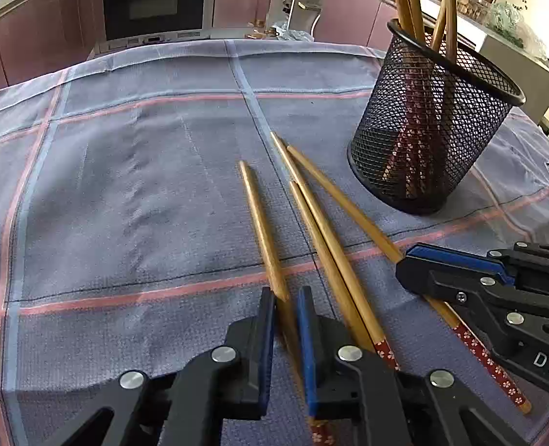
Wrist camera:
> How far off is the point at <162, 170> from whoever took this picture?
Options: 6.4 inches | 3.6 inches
6.4 inches
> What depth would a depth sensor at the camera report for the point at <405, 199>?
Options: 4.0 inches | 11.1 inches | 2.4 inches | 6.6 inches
6.6 inches
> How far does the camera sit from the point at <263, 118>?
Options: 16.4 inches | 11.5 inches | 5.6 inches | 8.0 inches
8.0 inches
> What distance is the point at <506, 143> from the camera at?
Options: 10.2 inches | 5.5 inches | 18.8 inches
10.2 inches
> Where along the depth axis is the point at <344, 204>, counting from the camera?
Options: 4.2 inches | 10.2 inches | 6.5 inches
6.5 inches
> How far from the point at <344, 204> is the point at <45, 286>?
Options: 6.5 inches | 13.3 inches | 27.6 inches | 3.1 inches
6.5 inches
